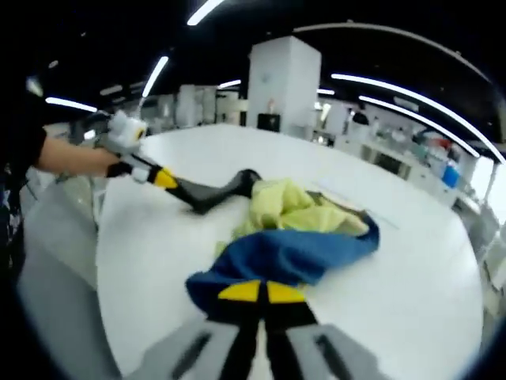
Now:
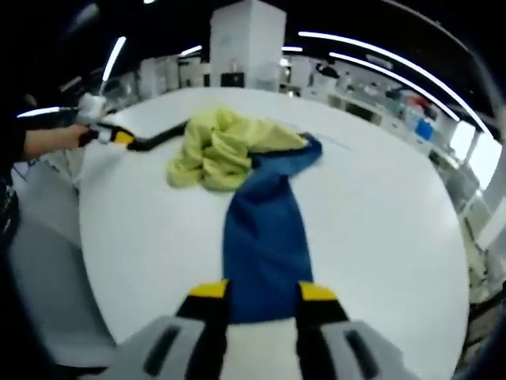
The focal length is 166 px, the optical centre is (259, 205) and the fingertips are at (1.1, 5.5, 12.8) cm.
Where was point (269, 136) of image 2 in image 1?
[338, 227]
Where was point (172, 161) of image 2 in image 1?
[227, 236]
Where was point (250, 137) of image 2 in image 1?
[323, 230]
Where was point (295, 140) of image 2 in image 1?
[359, 228]
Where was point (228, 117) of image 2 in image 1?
[294, 199]
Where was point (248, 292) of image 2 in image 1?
out of view
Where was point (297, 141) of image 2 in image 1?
[361, 229]
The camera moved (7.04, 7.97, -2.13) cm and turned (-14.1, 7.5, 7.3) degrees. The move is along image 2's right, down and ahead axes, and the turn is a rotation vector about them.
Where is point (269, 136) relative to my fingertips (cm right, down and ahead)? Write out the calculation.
Same point in image 1: (338, 227)
Lens distortion: too large to triangulate
Estimated depth ≈ 26.6 cm
Right of the camera ≈ 1.6 cm
Down from the camera ≈ -11.8 cm
From the fingertips = (right, down, depth) − fingertips = (1.6, -11.8, 26.6) − (1.1, 5.5, 12.8) = (0.5, -17.3, 13.8) cm
Is that point where the fingertips would close? no
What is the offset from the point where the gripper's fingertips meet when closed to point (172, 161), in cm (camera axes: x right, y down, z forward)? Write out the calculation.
Same point in image 1: (227, 236)
Lens distortion: too large to triangulate
Estimated depth ≈ 24.7 cm
Right of the camera ≈ -14.7 cm
Down from the camera ≈ -7.4 cm
From the fingertips = (right, down, depth) − fingertips = (-14.7, -7.4, 24.7) − (1.1, 5.5, 12.8) = (-15.8, -12.9, 11.9) cm
Is that point where the fingertips would close? no
